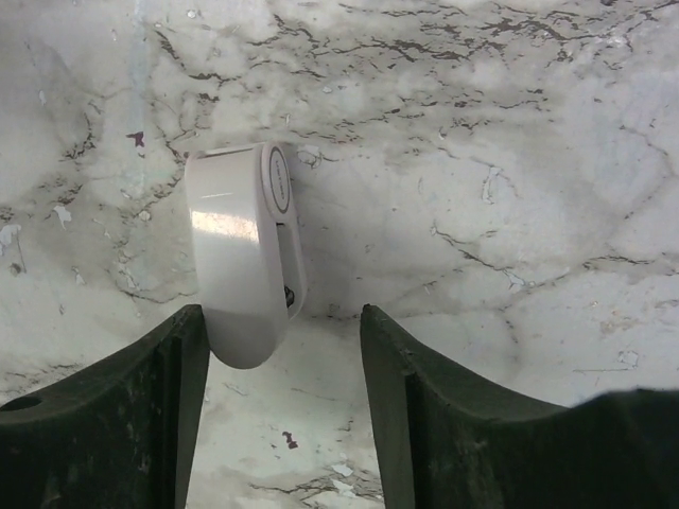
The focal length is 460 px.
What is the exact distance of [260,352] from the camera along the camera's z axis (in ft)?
0.43

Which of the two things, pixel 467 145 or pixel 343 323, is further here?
pixel 343 323

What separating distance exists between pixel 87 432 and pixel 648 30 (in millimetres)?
163

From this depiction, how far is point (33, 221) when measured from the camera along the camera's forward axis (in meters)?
0.17

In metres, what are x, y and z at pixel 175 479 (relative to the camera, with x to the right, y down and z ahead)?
(-0.038, 0.052, 0.103)

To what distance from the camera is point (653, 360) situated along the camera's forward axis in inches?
6.52

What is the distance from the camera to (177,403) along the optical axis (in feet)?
0.34

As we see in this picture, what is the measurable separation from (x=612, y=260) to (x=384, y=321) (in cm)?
8.3

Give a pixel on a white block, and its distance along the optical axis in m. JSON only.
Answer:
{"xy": [242, 266], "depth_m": 0.125}

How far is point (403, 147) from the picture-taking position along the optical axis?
0.15m

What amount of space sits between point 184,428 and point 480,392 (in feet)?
0.24

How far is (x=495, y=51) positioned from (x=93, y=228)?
0.15 metres

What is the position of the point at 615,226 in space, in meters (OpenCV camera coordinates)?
(0.086, -0.009, 0.151)

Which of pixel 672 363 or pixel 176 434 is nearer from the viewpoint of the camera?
pixel 176 434

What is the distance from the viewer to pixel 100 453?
0.214 feet

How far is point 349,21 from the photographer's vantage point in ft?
0.46

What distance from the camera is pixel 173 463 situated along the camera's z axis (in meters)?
0.10

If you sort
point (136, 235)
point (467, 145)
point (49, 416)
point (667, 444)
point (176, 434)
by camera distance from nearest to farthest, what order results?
point (667, 444)
point (49, 416)
point (176, 434)
point (467, 145)
point (136, 235)
